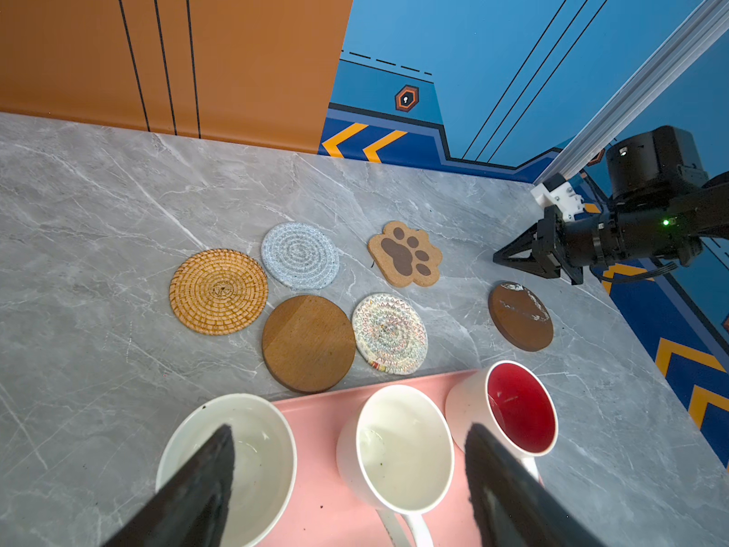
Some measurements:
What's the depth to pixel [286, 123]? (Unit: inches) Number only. 20.4
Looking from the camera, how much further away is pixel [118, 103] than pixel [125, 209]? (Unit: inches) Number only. 2.4
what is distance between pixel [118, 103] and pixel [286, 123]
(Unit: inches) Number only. 9.5
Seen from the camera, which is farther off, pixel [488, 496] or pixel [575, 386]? pixel [575, 386]
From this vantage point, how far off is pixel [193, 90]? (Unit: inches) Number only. 17.4
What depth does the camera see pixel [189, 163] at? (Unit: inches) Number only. 17.4
